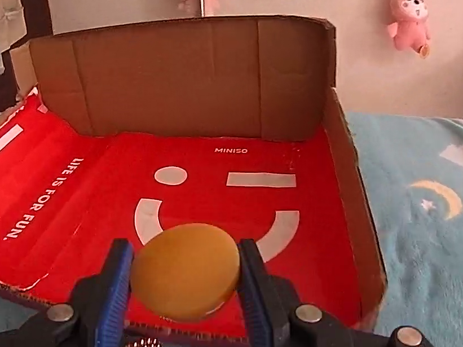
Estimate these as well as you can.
Is the yellow ball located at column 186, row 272 narrow enough to grasp if the fingers open to 1.9 inches?
A: Yes B: No
Answer: A
Given the cardboard box located at column 217, row 75, is the yellow ball down or up from it in the picture?
A: up B: down
Answer: B
To reach where the cardboard box located at column 217, row 75 sits, must the yellow ball move closer to the camera or farther from the camera?
A: farther B: closer
Answer: A
